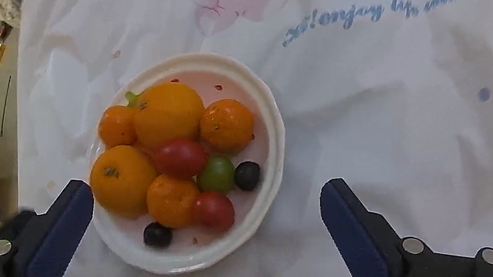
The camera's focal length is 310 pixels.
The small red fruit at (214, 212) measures 3.2 cm across.
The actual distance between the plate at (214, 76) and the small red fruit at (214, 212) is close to 12.4 cm.
